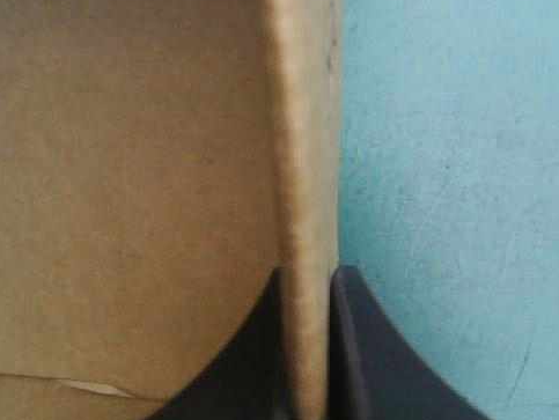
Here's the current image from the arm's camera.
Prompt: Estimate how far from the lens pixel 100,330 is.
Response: 194 mm.

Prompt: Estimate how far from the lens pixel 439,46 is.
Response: 331 mm.

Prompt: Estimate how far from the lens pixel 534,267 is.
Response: 300 mm.

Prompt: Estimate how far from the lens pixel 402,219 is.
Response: 317 mm.

